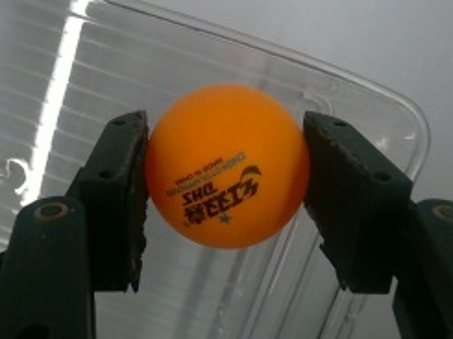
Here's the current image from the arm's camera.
Question: What's the minimum gripper opening that fits around the orange ball?
a) 0.05 m
b) 0.03 m
Answer: b

